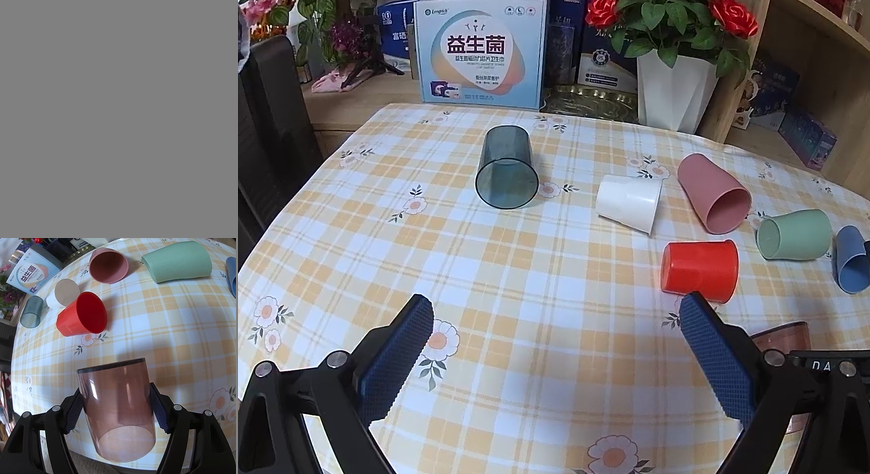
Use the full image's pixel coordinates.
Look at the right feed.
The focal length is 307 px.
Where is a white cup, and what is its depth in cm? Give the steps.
Pixel: (629, 202)
Endpoints: (597, 193), (657, 207)
Size in the image = √((657 - 597)² + (207 - 193)²) = 62 px
Actual size ≈ 6.5 cm
Depth = focal length × actual size / size in the image = 307 × 6.5 / 62 = 32.2 cm
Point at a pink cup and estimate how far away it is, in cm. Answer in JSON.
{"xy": [713, 192], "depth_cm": 32.1}
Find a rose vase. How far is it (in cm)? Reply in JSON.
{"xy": [673, 95], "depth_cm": 47.5}
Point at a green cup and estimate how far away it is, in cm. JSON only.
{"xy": [795, 235], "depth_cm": 29.1}
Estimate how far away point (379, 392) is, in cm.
6.4
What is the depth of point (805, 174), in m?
0.514
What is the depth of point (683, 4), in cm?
31.0
